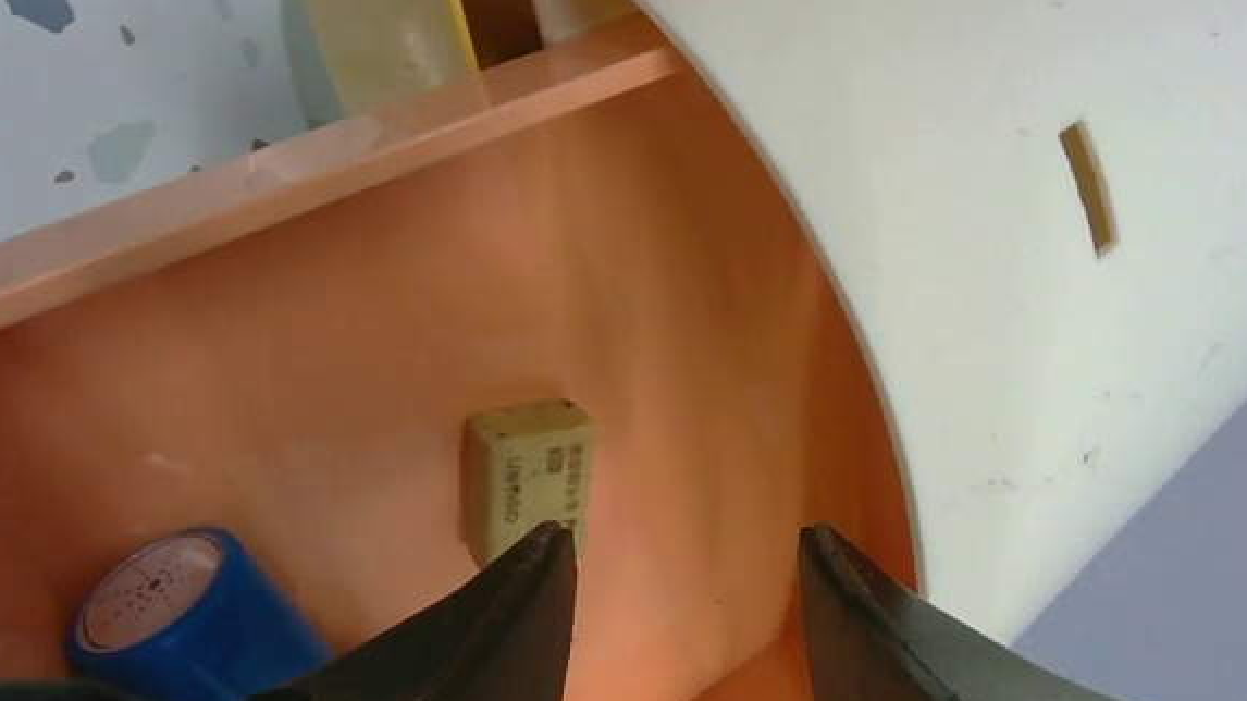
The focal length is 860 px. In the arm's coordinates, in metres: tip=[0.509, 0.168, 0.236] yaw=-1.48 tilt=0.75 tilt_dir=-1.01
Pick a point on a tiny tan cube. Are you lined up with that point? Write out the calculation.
Tiny tan cube: pixel (527, 453)
Spot straight below the gripper: (587, 456)
Offset right in the image ≈ -0.013 m
Offset up in the image ≈ 0.005 m
Image right, in the arm's axes = (cos(yaw), sin(yaw)) = (cos(-1.48), sin(-1.48)) = (0.091, -0.996)
Image up, in the arm's axes = (-sin(yaw), cos(yaw)) = (0.996, 0.091)
Move = offset right × image right + offset up × image up = -0.013 × (0.091, -0.996) + 0.005 × (0.996, 0.091) = (0.004, 0.013) m
Target = tip + move = (0.509, 0.168) + (0.004, 0.013) = (0.513, 0.181) m
Length of the move = √(0.004² + 0.013²) = 0.014 m
Lined up (within 0.02 m)? 0.014 < 0.02, so yes
